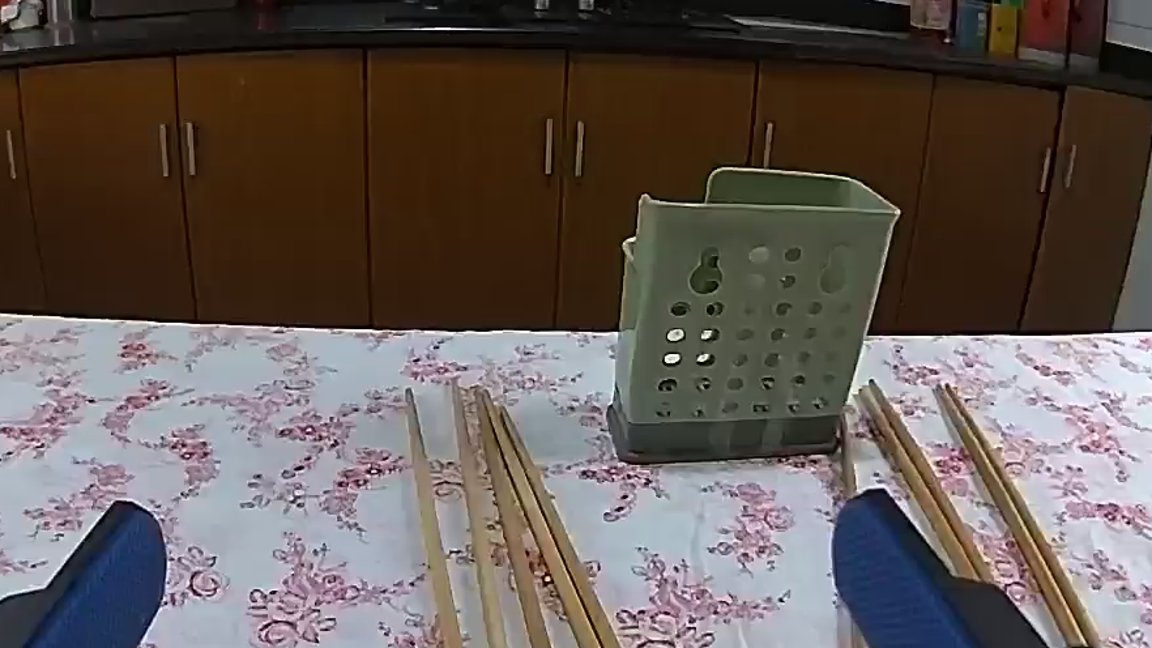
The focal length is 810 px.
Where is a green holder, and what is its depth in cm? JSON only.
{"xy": [746, 327], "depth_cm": 39.2}
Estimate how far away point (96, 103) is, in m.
1.484
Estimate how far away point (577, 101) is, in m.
1.530
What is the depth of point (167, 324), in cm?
54.1
